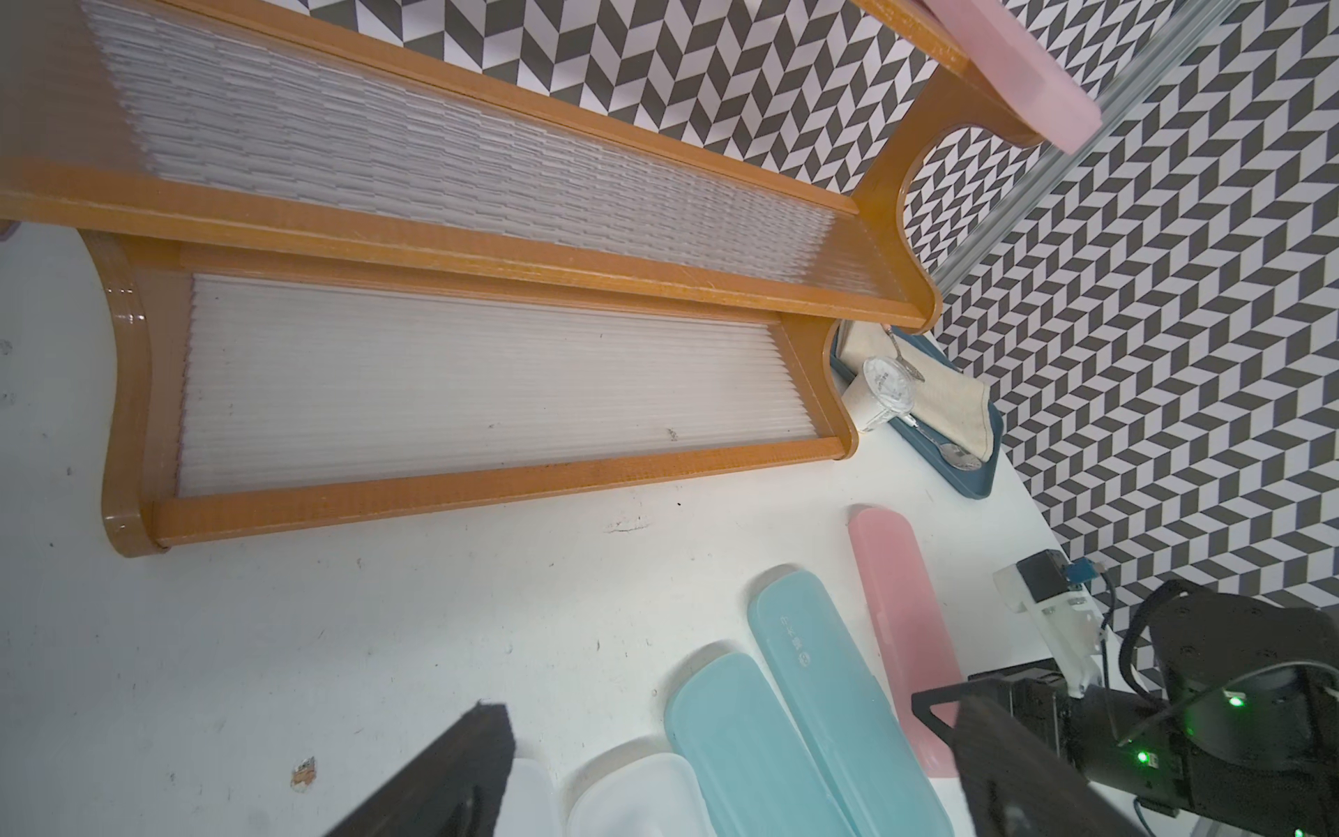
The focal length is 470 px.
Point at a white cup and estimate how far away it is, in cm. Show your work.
Pixel: (876, 399)
Opposite edges: (863, 363), (889, 419)
Apparent span = √((889 - 863)² + (419 - 363)²) = 62 px
Real span ≈ 6.5 cm
Depth = focal length · real span / apparent span = 470 · 6.5 / 62 = 49.3 cm
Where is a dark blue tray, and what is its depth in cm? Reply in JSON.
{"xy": [973, 483], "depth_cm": 59.7}
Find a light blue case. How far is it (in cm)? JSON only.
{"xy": [876, 780], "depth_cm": 33.3}
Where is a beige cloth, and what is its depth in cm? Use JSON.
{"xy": [950, 408], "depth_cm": 64.4}
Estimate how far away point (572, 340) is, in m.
0.399
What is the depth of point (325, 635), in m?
0.246
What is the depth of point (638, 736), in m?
0.292
